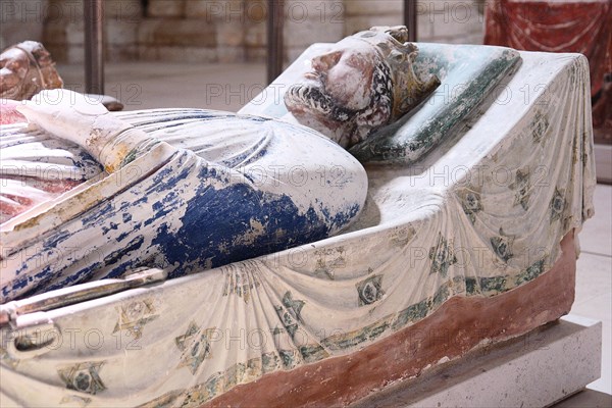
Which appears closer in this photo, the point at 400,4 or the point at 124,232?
the point at 124,232

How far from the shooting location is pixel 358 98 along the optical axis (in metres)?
3.27

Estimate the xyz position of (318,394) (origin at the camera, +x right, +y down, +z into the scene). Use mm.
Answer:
(35, 527, 2729)

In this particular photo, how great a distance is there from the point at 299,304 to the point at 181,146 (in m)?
0.55

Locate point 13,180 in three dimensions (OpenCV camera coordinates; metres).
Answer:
(-0.74, -0.06, 2.49)

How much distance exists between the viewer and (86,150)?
2641mm

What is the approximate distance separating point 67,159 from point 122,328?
1.84 feet

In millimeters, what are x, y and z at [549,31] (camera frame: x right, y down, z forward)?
(1684, -1197, 6820)

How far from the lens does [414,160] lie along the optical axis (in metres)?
3.24

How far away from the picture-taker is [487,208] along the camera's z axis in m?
3.11

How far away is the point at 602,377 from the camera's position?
148 inches

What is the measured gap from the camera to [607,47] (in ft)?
21.6

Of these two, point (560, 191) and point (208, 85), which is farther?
point (208, 85)

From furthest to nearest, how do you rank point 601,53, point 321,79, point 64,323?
point 601,53, point 321,79, point 64,323

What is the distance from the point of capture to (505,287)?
322 cm

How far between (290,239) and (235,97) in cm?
649

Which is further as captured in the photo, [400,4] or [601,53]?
[400,4]

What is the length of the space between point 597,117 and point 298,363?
4.76 metres

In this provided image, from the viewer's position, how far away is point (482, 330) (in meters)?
3.21

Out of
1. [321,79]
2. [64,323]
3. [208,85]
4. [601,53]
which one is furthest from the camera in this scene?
[208,85]

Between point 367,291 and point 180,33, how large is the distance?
816cm

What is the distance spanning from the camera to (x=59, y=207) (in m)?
2.38

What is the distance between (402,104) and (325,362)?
109 cm
